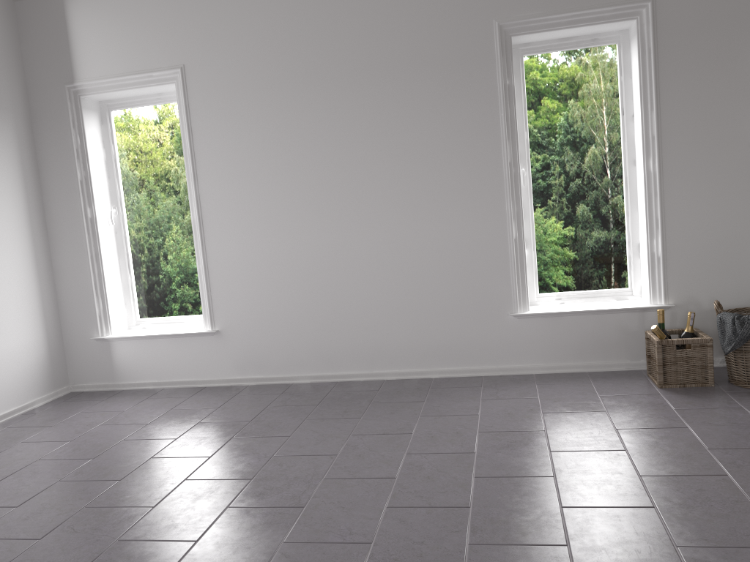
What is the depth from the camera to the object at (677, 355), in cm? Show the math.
Edge pixels: (646, 358), (708, 358)
Physical size across the view ≈ 32.8 cm
Size in pixels = 708 - 646 = 62 px
Focal length ≈ 650 px
Depth = focal length · physical size / size in pixels = 650 · 32.8 / 62 = 343.9 cm
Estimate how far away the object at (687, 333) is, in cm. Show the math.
Edge pixels: (694, 312), (681, 350)
Physical size across the view ≈ 21.9 cm
Size in pixels = √((694 - 681)² + (350 - 312)²) = 40 px
Depth = focal length · physical size / size in pixels = 650 · 21.9 / 40 = 355.9 cm
